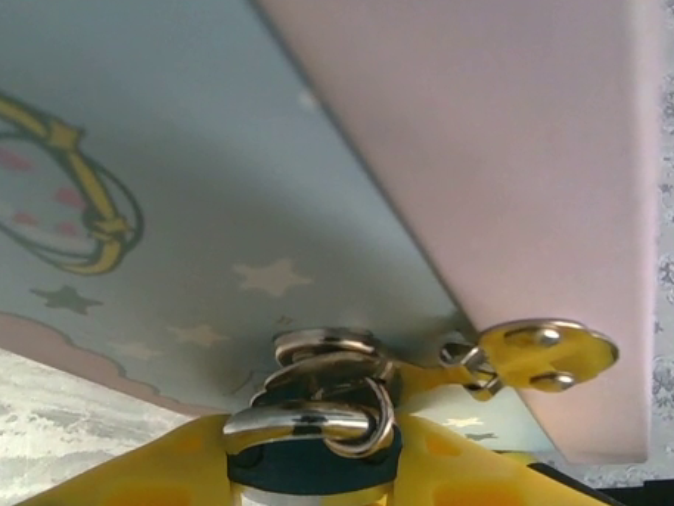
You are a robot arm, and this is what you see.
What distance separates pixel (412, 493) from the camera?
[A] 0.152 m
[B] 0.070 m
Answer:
B
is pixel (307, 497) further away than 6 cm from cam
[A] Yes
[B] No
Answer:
A
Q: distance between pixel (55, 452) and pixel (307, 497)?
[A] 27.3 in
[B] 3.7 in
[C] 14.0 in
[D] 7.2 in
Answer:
B
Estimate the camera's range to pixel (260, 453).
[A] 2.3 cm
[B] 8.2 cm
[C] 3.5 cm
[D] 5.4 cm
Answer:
B
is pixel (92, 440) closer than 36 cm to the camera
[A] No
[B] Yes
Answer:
B
